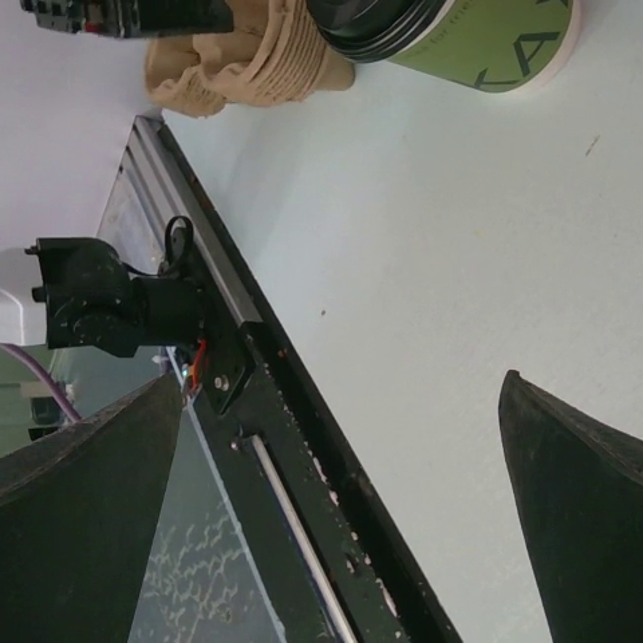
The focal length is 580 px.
How far is it from the fingertips to the green cup at (x=494, y=46)? In centimeters, please. Reply in plain English. -> Distance from the fingertips to the green cup at (x=494, y=46): 18.4 cm.
